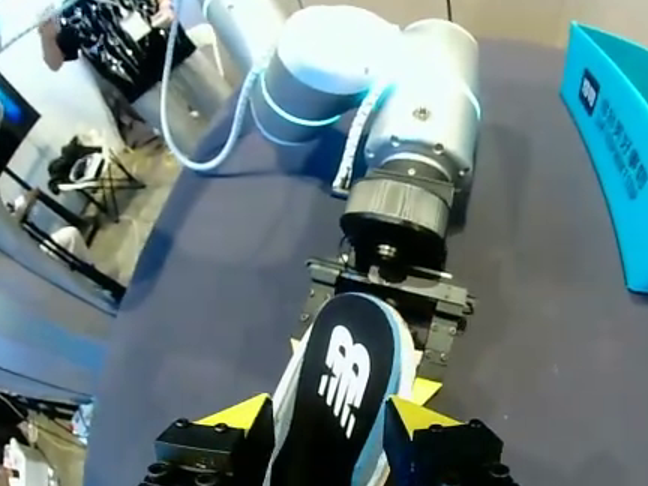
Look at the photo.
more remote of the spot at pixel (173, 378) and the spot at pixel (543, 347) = spot at pixel (173, 378)
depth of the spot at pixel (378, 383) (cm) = 14.4
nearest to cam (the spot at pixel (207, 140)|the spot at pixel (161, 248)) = spot at pixel (161, 248)
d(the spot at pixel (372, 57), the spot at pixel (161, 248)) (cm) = 37.4
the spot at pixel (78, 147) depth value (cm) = 166.9
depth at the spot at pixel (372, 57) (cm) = 24.3
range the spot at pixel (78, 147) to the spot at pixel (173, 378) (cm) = 224.6
